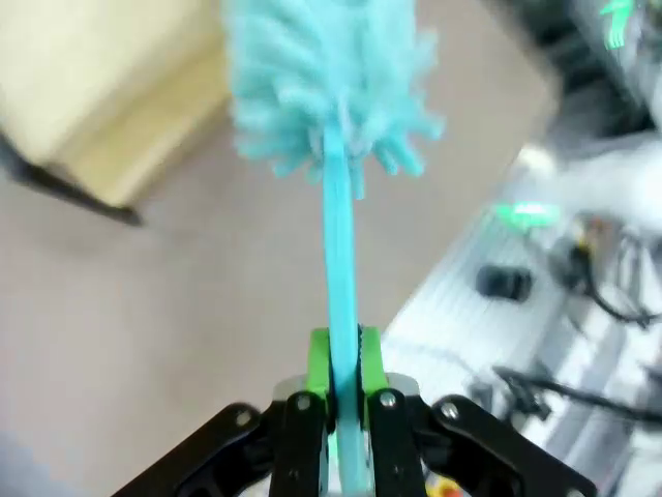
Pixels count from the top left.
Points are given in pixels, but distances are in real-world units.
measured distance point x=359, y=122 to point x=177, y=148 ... 24.9 cm.
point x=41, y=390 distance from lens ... 38.8 cm.
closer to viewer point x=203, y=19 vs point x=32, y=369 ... Point x=203, y=19.
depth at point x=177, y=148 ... 31.8 cm.
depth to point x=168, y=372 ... 45.7 cm.
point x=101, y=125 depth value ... 28.9 cm.
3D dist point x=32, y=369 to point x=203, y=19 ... 49.5 cm.
